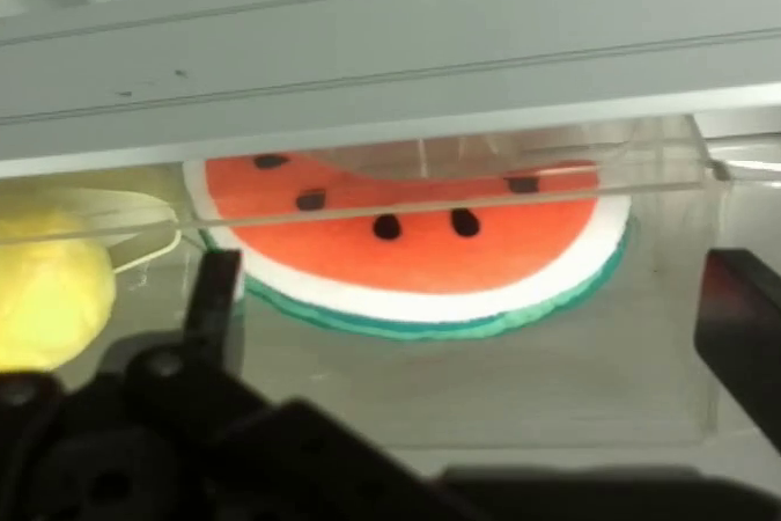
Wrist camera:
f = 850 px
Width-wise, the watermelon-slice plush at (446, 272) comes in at 2in.
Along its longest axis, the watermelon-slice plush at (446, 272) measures 5in.
